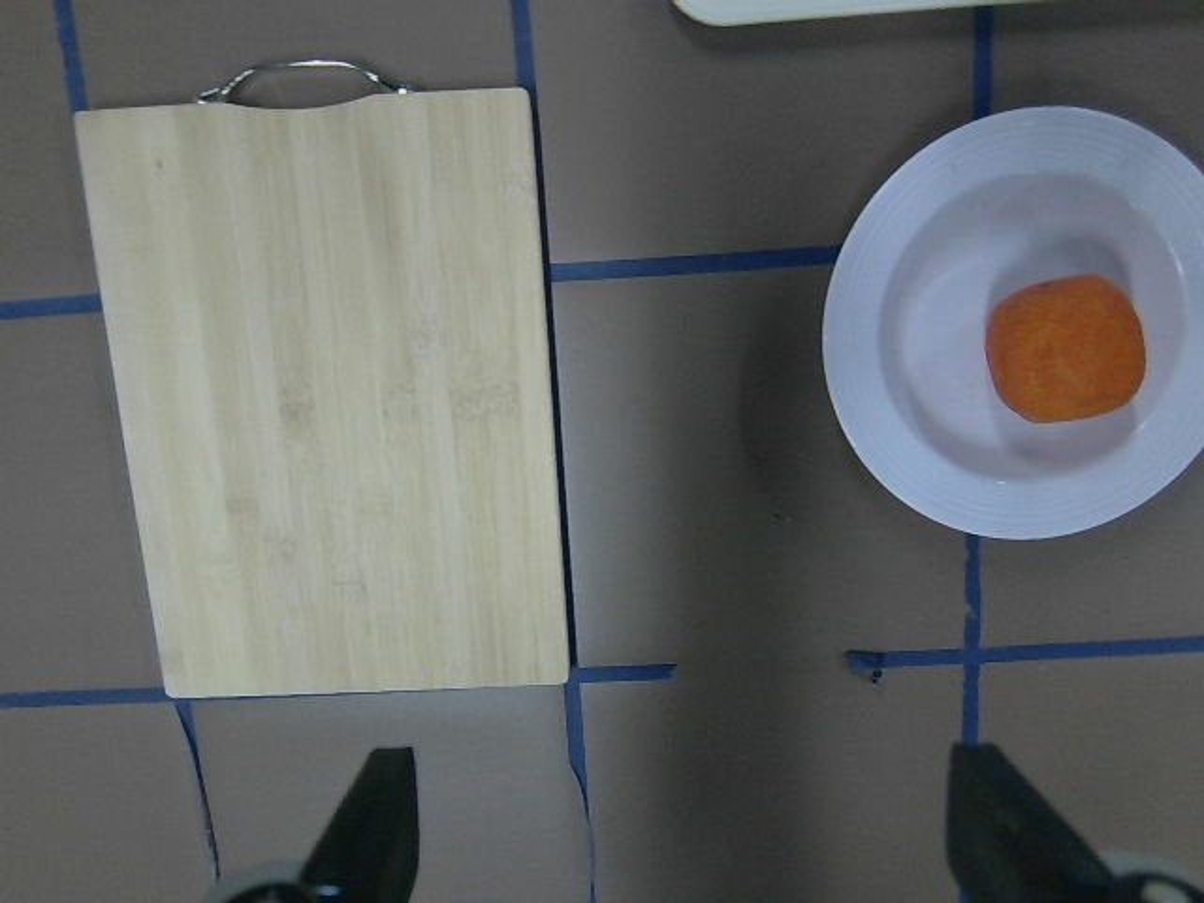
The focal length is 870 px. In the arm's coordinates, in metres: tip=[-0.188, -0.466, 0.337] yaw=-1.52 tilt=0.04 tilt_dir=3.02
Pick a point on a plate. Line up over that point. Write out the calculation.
Plate: at (1022, 198)
Going straight down, the gripper lands at: (636, 465)
Offset right in the image ≈ 0.201 m
Offset up in the image ≈ 0.139 m
Image right, in the arm's axes = (cos(yaw), sin(yaw)) = (cos(-1.52), sin(-1.52)) = (0.051, -0.999)
Image up, in the arm's axes = (-sin(yaw), cos(yaw)) = (0.999, 0.051)
Move = offset right × image right + offset up × image up = 0.201 × (0.051, -0.999) + 0.139 × (0.999, 0.051) = (0.149, -0.194) m
Target = tip + move = (-0.188, -0.466) + (0.149, -0.194) = (-0.039, -0.660) m
Length of the move = √(0.149² + (-0.194)²) = 0.245 m
Lined up before moving (within 0.02 m)? 0.245 ≥ 0.02, so no
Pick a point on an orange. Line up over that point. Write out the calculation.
Orange: at (1063, 337)
Going straight down, the gripper lands at: (636, 465)
Offset right in the image ≈ 0.216 m
Offset up in the image ≈ 0.068 m
Image right, in the arm's axes = (cos(yaw), sin(yaw)) = (cos(-1.52), sin(-1.52)) = (0.051, -0.999)
Image up, in the arm's axes = (-sin(yaw), cos(yaw)) = (0.999, 0.051)
Move = offset right × image right + offset up × image up = 0.216 × (0.051, -0.999) + 0.068 × (0.999, 0.051) = (0.079, -0.212) m
Target = tip + move = (-0.188, -0.466) + (0.079, -0.212) = (-0.109, -0.678) m
Length of the move = √(0.079² + (-0.212)²) = 0.226 m
Lined up before moving (within 0.02 m)? 0.226 ≥ 0.02, so no
